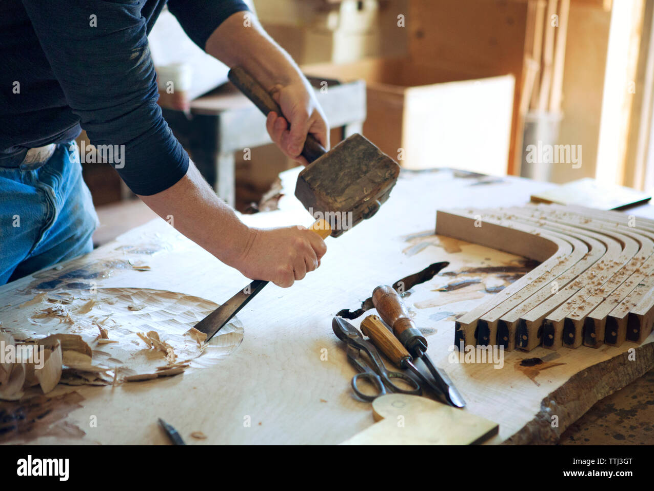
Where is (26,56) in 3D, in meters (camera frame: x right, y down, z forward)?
(-0.60, -0.38, 1.26)

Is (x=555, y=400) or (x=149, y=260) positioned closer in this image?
(x=555, y=400)

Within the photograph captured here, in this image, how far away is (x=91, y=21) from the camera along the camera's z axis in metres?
1.03

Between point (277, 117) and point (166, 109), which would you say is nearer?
point (277, 117)

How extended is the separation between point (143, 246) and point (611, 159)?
119 inches

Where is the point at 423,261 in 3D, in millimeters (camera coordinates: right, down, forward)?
(255, 41, 1668)

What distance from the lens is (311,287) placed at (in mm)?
1515

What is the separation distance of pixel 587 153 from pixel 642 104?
1.29ft

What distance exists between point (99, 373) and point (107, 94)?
0.49 metres

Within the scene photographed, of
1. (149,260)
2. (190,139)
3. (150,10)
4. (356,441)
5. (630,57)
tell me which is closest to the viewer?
(356,441)

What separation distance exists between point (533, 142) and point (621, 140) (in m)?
0.49

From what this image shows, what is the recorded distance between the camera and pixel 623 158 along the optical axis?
3.67 m

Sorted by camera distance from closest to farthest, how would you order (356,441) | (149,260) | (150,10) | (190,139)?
1. (356,441)
2. (150,10)
3. (149,260)
4. (190,139)

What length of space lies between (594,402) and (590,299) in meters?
0.23

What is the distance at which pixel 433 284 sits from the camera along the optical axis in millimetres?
1538

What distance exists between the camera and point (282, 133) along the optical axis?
169 centimetres

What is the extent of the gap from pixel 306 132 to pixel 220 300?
512mm

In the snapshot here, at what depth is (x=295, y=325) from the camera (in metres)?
1.33

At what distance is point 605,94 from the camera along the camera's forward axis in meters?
3.61

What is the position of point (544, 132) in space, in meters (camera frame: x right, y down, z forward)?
(1.30, -0.67, 3.76)

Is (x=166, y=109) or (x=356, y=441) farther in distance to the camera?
(x=166, y=109)

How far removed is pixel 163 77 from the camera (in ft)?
8.86

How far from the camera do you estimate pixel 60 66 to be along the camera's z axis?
108 cm
